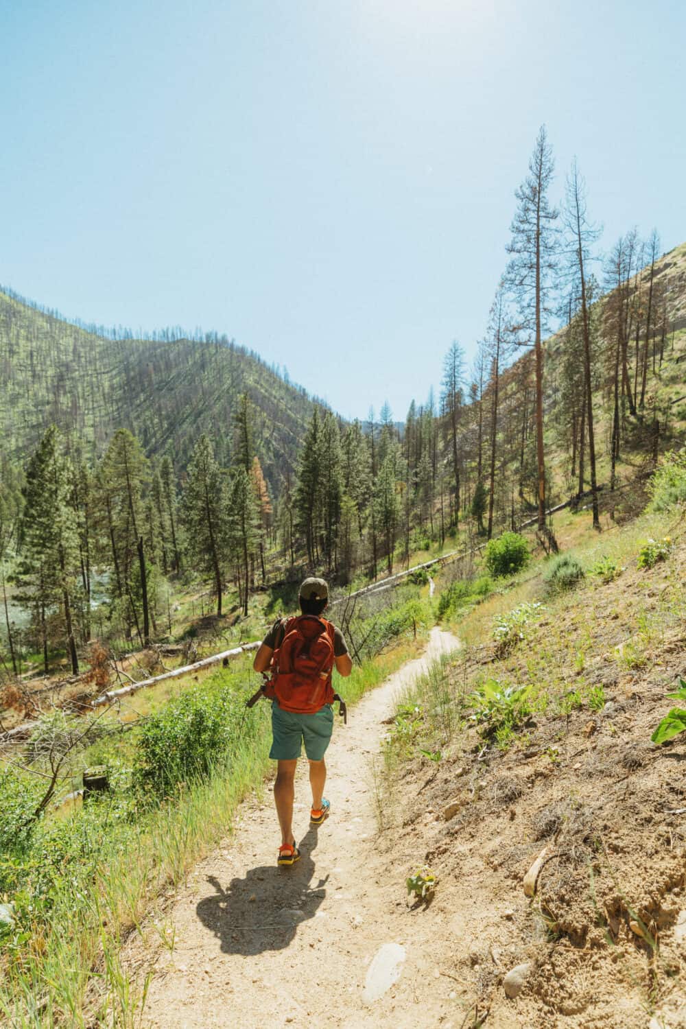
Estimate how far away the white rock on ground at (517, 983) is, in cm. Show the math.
Opposite edges: (529, 962), (506, 997)
True span ≈ 17.6 cm
Apparent span = √((529 − 506)² + (997 − 962)²) = 42 px
Focal length ≈ 470 px
Distance from the camera = focal length × true span ÷ apparent span = 470 × 17.6 ÷ 42 = 197.0 cm
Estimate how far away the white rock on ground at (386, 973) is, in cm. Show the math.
Opposite edges: (393, 943), (368, 1004)
True span ≈ 35.2 cm
Apparent span = √((393 − 368)² + (1004 − 943)²) = 66 px
Distance from the camera = focal length × true span ÷ apparent span = 470 × 35.2 ÷ 66 = 250.7 cm
